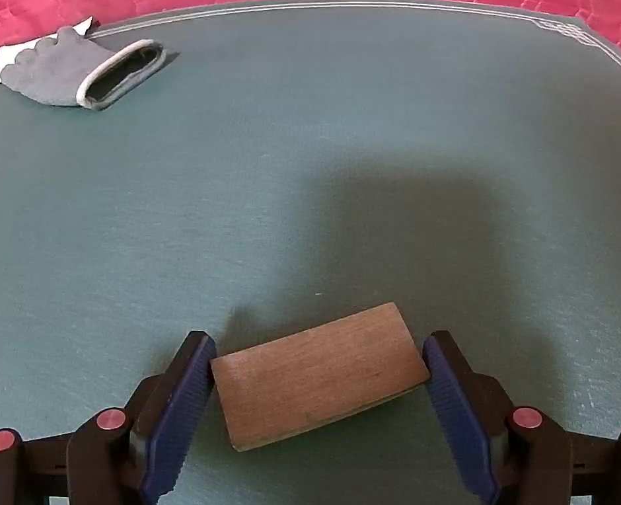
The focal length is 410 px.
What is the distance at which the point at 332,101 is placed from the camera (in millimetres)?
243

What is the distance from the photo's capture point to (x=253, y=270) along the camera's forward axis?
0.162 meters

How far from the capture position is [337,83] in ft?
0.842

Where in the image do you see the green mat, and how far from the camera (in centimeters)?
(253,176), 19.8 centimeters

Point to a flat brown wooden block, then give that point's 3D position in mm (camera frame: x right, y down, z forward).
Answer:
(316, 384), at (1, 36, 107)

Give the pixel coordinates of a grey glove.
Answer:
(81, 73)

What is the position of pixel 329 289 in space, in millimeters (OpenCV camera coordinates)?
(7, 14, 155)

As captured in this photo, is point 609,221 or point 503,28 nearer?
point 609,221

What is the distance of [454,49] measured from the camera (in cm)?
29.9

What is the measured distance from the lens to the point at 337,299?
153 millimetres

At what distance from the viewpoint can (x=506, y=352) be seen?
134mm

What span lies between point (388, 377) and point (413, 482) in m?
0.037

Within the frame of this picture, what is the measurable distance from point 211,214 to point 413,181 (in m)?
0.098

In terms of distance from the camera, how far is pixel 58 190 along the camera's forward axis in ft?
0.651

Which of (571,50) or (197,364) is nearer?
(197,364)

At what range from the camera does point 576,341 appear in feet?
0.440

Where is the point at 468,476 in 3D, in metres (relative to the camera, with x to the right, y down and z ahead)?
(0.034, 0.050, 0.075)

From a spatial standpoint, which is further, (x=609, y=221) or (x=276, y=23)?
(x=276, y=23)

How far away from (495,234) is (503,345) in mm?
56

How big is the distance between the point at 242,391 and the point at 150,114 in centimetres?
20.5
